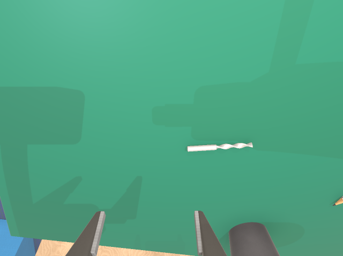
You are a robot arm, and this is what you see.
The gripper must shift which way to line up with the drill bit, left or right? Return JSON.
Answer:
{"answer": "right"}
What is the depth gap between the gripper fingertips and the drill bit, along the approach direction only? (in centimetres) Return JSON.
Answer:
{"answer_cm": 8.6}
